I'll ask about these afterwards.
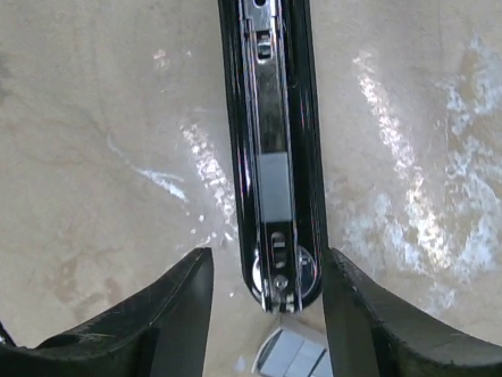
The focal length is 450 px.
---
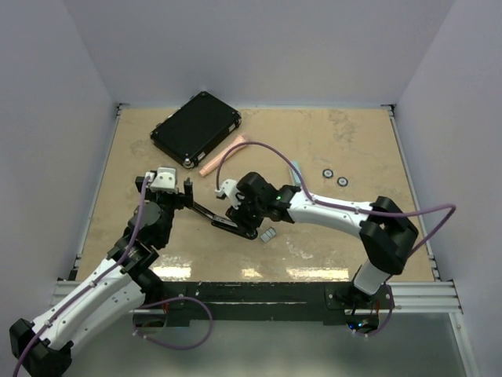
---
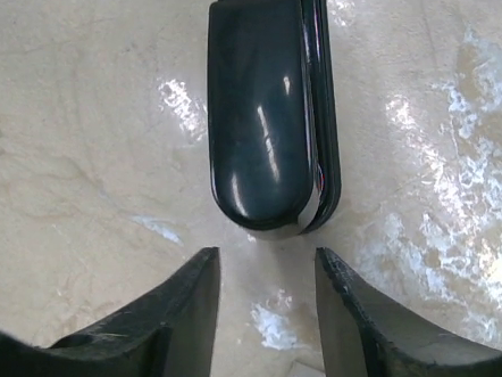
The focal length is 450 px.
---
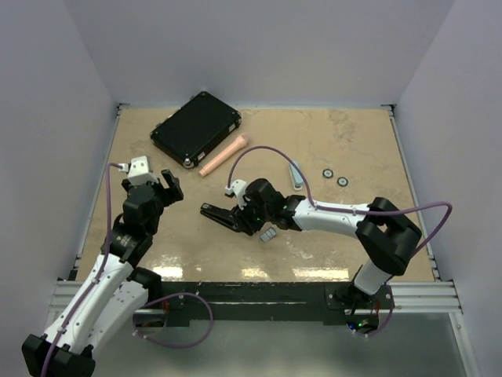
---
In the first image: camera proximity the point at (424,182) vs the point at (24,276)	point at (424,182)
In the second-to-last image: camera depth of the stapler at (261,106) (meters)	0.116
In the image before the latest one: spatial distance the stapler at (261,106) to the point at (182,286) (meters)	0.049
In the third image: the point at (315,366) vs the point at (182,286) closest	point at (182,286)
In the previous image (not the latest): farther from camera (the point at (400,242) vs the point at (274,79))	point at (400,242)
